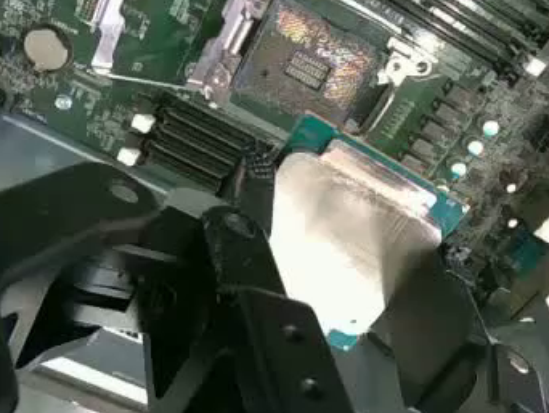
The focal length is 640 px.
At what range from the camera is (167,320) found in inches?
4.22

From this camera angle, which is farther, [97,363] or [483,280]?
[483,280]

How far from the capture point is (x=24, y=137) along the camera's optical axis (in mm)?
322

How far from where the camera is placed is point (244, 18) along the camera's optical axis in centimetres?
29.5

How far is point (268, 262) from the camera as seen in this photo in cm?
10.4

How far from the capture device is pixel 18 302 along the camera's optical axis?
0.081 meters

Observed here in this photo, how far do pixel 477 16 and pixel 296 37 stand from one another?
3.26 inches

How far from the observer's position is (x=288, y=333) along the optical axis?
0.085 m

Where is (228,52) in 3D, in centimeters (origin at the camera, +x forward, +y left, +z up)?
(30.3, 2.1, 7.1)

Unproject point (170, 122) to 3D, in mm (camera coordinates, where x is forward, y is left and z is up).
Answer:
(326, 51, 41)

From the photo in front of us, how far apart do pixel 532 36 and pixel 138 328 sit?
251 millimetres

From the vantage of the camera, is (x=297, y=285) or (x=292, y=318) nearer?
(x=292, y=318)

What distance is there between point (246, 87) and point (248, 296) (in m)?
0.236

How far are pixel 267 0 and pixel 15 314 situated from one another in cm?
23.6

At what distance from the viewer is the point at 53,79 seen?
0.323 metres

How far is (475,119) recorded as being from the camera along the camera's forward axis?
31.8cm

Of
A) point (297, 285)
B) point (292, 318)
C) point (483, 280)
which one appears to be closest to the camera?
point (292, 318)

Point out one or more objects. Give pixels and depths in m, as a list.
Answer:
- chip [345, 227]: 0.147 m
